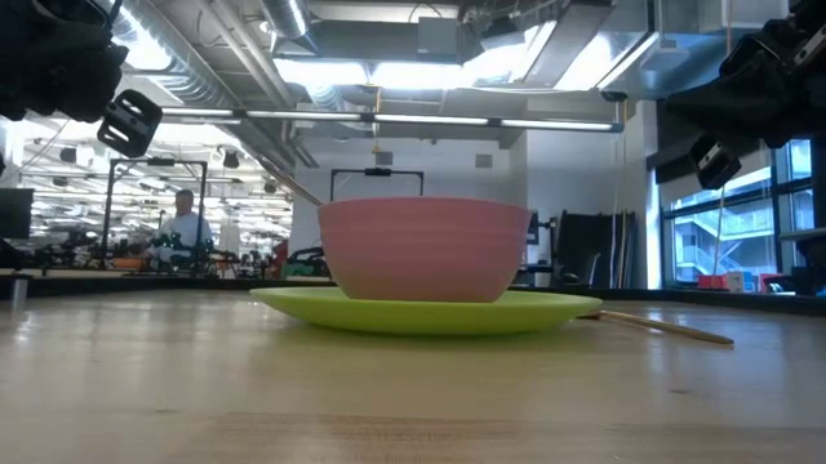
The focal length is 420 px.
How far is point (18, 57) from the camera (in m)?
0.279
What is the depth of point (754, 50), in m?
0.391
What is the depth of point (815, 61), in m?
0.325
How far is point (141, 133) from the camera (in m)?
0.391
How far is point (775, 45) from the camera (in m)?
0.375
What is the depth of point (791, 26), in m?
0.363
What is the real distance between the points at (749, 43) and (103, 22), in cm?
58.2
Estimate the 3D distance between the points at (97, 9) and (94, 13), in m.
0.004
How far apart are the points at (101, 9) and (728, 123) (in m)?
0.550
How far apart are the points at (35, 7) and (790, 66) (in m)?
0.571
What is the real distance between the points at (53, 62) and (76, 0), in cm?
10.1
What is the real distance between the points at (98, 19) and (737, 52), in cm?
58.5
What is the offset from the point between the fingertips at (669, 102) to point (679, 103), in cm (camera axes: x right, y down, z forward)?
0.4, 0.4, -0.9
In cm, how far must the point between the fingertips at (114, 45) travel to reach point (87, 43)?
1.5
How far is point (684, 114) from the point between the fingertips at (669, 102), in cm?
1.7
